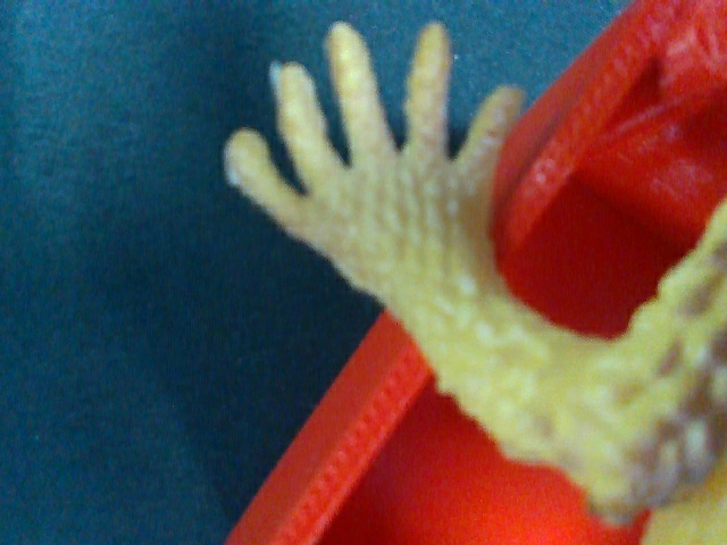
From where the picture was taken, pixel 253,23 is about 14.0 cm away.
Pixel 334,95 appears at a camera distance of 14.1 cm.
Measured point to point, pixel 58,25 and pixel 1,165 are 3.1 cm apart.
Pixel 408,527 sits 13.7 cm from the camera.
